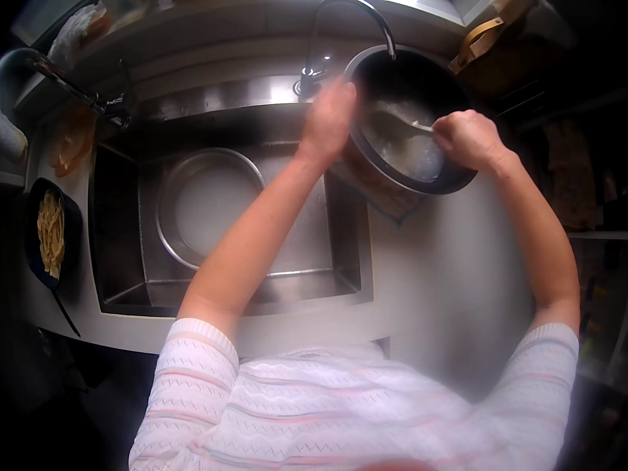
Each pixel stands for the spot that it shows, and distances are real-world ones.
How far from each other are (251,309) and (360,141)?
0.316 meters

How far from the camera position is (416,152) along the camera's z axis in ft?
1.241

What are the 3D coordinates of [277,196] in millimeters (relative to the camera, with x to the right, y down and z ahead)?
(-40, -42, 260)

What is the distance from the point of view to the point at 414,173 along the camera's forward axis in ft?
1.264

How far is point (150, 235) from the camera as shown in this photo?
1.793 ft

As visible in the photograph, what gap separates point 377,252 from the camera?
1.407ft

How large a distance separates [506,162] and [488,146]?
0.092 feet

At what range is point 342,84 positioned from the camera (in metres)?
0.245

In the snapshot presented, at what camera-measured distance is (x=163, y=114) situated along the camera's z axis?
0.623 metres

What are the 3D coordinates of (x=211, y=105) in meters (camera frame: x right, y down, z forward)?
(-0.330, -0.409, 0.637)

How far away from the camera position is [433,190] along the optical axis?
0.269 meters

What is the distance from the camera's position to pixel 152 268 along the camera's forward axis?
0.549m

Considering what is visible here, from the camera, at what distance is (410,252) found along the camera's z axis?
0.428 meters

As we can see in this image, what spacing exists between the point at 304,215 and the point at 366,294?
0.855ft

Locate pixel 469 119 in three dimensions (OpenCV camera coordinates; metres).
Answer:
(0.186, -0.138, 0.223)
